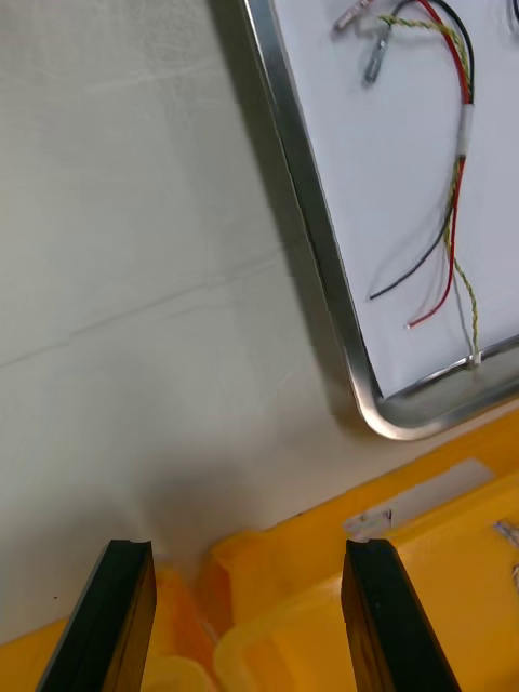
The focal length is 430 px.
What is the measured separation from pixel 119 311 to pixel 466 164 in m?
0.201

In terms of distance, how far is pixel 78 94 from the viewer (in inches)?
7.18

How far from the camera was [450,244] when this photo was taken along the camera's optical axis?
244 millimetres

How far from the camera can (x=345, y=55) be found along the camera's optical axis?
0.203 meters

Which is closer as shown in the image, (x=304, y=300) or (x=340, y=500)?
(x=304, y=300)

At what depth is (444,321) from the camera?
10.26 inches

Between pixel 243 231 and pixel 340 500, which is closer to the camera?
pixel 243 231

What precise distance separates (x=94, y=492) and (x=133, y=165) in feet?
0.570

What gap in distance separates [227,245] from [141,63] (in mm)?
88

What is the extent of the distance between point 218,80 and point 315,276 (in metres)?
0.105

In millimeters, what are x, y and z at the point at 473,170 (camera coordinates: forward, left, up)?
(232, -122, 96)

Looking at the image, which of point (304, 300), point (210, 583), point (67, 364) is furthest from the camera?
point (210, 583)

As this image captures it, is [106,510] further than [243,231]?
Yes

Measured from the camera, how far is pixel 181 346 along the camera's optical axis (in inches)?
8.88

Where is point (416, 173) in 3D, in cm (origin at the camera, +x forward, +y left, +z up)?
(22.7, -8.9, 9.2)

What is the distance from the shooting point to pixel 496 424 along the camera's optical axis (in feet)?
0.940

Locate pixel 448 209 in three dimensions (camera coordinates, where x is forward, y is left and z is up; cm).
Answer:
(23.7, -11.1, 7.6)

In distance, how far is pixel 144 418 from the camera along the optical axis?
23.2 cm

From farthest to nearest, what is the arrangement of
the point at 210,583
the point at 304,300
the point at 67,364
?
the point at 210,583
the point at 304,300
the point at 67,364

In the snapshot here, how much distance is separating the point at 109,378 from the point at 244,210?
0.111 metres

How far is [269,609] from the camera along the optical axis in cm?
21.0

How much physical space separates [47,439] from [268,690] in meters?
0.191

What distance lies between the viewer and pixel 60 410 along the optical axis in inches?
8.67
